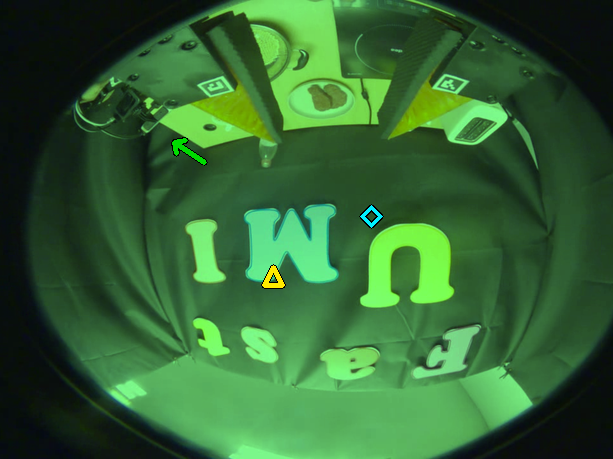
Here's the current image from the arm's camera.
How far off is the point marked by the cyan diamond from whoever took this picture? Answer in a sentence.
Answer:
Looking through the camera, the point marked by the cyan diamond is about 67.9 cm away.
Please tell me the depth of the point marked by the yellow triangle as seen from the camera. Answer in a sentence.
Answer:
The point marked by the yellow triangle lies at roughly 75.8 cm from the camera.
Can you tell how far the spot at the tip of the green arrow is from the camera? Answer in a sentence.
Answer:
The spot at the tip of the green arrow has a depth from the camera of 84.0 cm.
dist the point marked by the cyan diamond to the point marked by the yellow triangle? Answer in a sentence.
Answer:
The direct distance between the point marked by the cyan diamond and the point marked by the yellow triangle works out to 44.2 cm.
